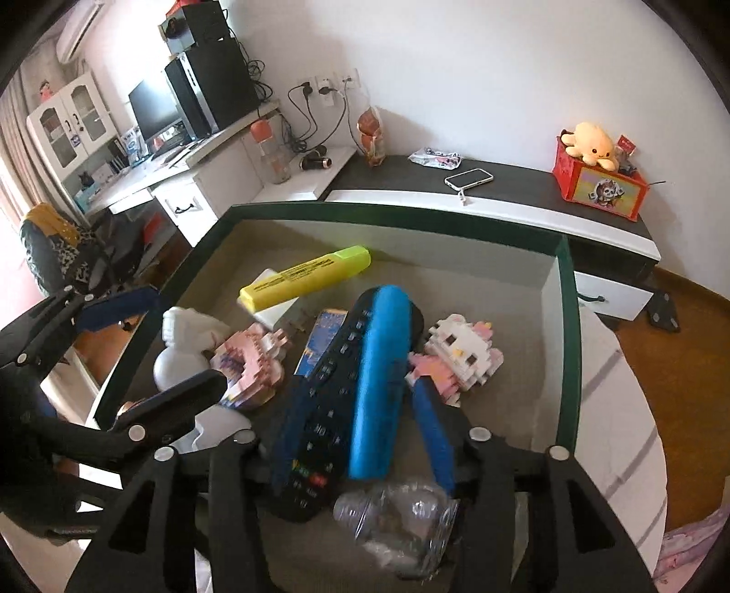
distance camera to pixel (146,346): 17.3 cm
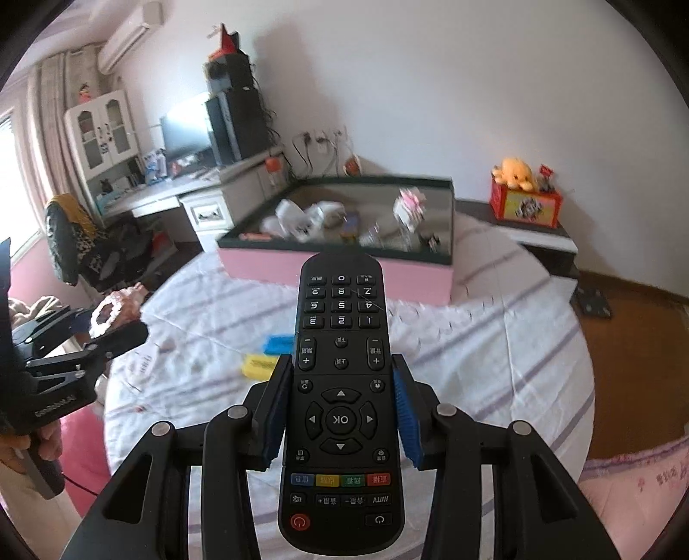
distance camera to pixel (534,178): 83.4 cm
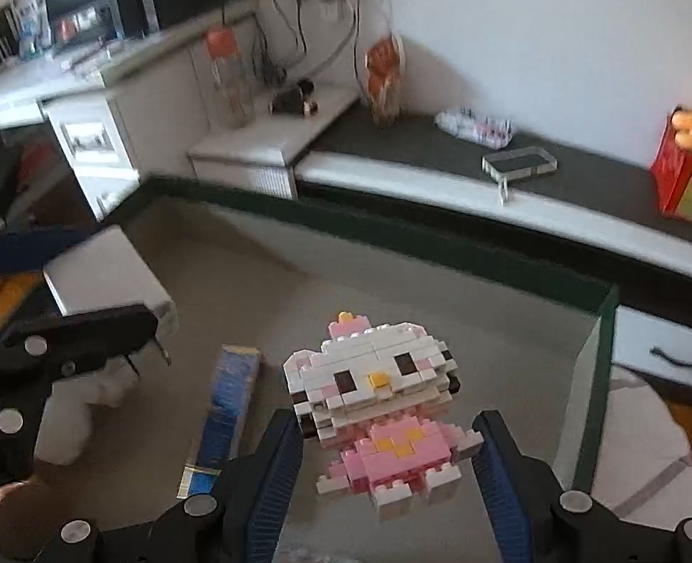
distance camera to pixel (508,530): 7.4 cm
